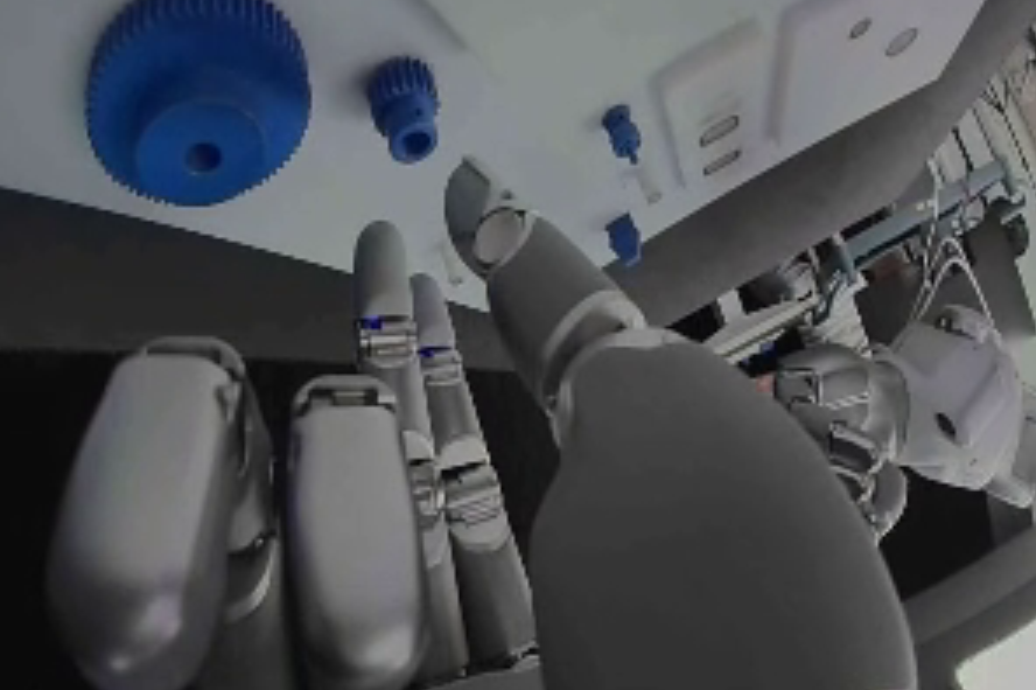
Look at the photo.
Question: What's farther from the viewpoint: the small blue gear @ [400, 92] or the large blue gear @ [194, 85]?
Answer: The small blue gear is the more distant one.

Question: How much is the width of the small blue gear @ [400, 92]?
Answer: Best guess: 0.019 meters.

